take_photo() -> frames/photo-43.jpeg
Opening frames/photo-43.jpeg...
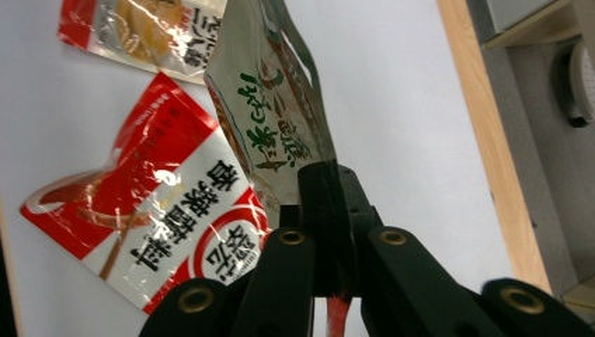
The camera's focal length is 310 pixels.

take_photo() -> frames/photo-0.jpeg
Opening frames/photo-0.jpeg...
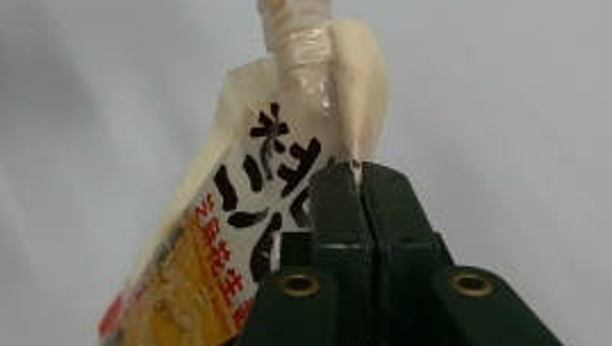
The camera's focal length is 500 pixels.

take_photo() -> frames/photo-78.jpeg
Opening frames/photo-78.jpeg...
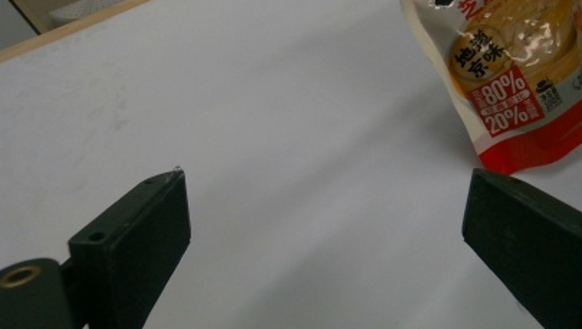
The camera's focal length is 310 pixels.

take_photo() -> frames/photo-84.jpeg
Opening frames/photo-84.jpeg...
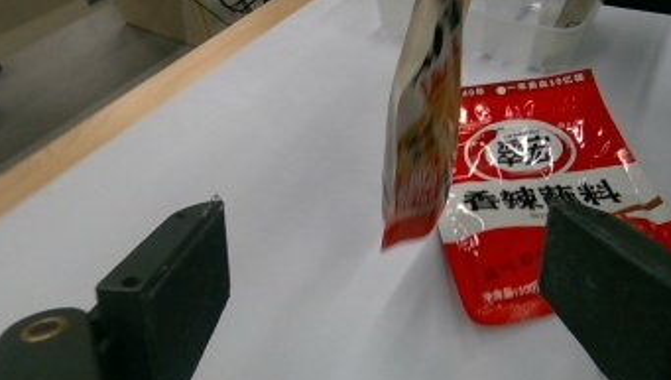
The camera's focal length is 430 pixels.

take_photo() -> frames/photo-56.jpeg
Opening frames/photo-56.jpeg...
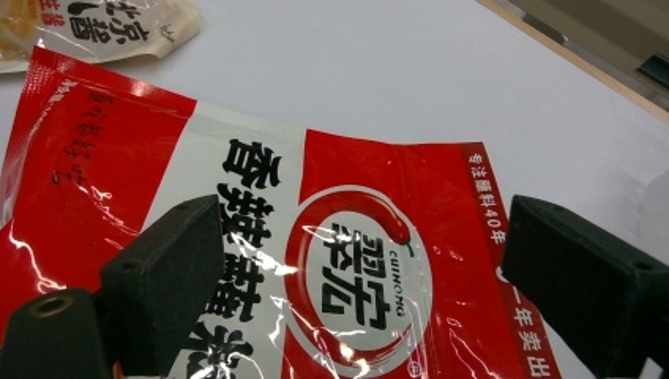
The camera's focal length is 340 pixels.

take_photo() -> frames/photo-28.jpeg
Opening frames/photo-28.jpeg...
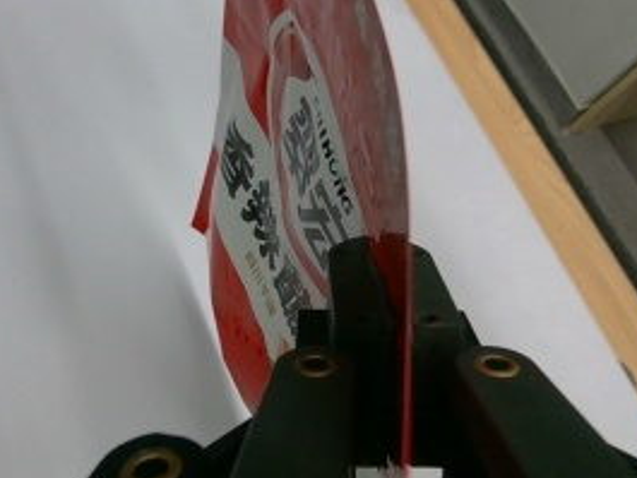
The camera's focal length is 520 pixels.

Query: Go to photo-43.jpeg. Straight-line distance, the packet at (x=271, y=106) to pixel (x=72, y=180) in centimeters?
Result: 20.8
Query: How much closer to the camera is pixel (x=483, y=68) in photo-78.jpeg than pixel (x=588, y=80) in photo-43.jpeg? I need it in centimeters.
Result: 125.3
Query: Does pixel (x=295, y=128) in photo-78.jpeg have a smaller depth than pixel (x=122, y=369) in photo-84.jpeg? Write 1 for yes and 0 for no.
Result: 0
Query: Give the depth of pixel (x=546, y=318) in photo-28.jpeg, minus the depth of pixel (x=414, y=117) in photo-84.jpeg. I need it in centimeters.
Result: 22.2
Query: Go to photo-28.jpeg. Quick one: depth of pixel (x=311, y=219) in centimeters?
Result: 13.9
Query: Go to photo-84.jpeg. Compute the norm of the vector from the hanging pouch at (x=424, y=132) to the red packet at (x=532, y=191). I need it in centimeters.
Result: 17.6
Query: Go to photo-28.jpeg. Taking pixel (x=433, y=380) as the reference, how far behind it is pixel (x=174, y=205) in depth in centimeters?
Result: 26.3
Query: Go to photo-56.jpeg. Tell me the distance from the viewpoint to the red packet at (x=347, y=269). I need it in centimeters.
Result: 14.5
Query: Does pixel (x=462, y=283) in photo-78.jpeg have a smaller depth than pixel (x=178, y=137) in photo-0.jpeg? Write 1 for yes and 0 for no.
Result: 1
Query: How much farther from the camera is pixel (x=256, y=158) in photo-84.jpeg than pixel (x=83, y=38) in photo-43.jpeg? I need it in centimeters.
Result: 13.2
